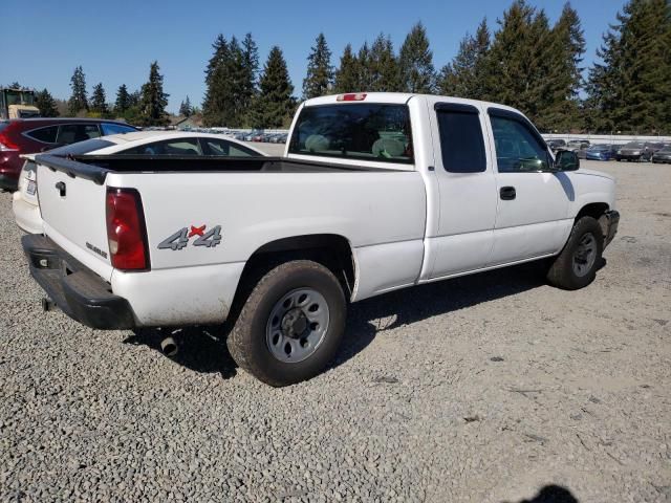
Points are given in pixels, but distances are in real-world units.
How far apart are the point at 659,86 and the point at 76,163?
76041mm

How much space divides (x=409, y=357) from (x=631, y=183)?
64.6 ft

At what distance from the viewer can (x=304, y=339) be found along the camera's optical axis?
11.9 feet

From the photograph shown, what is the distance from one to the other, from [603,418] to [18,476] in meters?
3.21

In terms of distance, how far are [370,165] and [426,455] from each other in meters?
2.41

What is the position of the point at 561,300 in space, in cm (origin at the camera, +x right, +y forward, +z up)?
(236, 564, -51)

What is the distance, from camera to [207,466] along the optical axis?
2699 mm

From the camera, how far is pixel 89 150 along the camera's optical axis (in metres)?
7.56

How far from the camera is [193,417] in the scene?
314 cm

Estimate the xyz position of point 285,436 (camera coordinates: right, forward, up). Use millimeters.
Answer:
(-277, 2998, -1028)

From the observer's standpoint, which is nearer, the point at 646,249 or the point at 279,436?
the point at 279,436

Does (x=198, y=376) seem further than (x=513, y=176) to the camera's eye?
No

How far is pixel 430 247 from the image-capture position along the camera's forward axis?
4.07 metres

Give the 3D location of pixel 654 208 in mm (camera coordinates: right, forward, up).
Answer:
(7831, 13242, 1067)

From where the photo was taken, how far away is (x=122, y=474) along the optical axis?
8.54ft

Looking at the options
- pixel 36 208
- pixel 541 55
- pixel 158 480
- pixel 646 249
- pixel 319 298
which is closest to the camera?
pixel 158 480

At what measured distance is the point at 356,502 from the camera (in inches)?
98.2

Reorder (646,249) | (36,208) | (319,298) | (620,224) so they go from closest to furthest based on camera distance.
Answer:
(319,298), (36,208), (646,249), (620,224)

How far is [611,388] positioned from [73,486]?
332cm

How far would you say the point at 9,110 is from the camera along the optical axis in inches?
1369

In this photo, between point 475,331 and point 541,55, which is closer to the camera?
point 475,331

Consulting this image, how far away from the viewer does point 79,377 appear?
3.50 metres

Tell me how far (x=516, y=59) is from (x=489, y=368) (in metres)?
72.4
